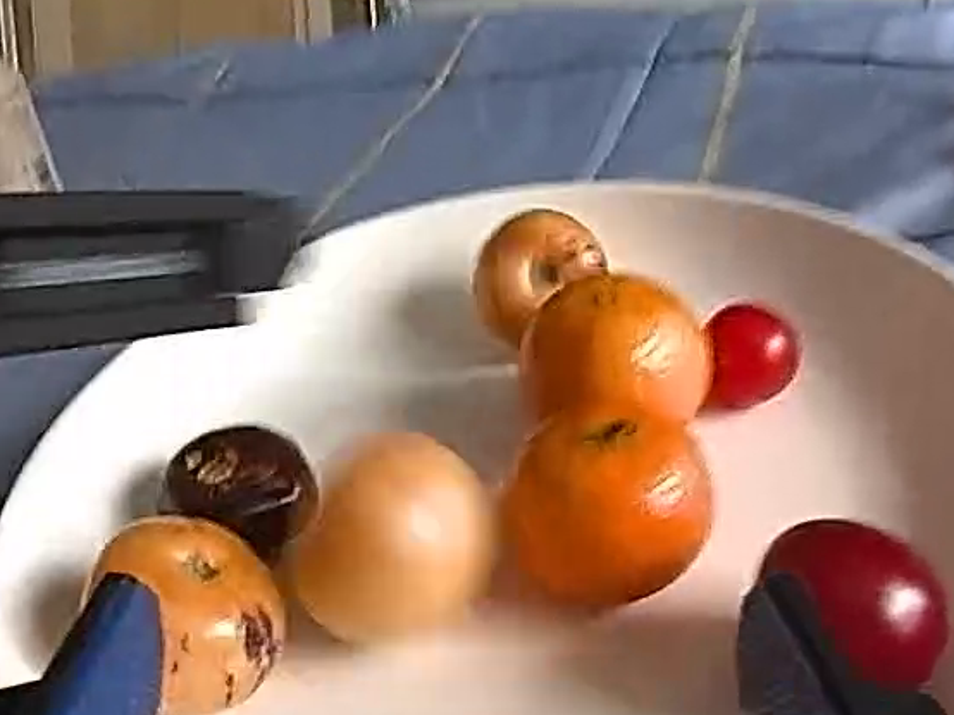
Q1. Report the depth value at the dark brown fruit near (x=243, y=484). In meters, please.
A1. about 0.255 meters

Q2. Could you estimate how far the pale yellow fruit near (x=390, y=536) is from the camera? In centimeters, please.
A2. about 21.6 centimeters

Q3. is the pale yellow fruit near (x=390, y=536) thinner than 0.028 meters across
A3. no

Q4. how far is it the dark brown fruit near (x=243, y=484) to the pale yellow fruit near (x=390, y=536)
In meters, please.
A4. about 0.054 meters

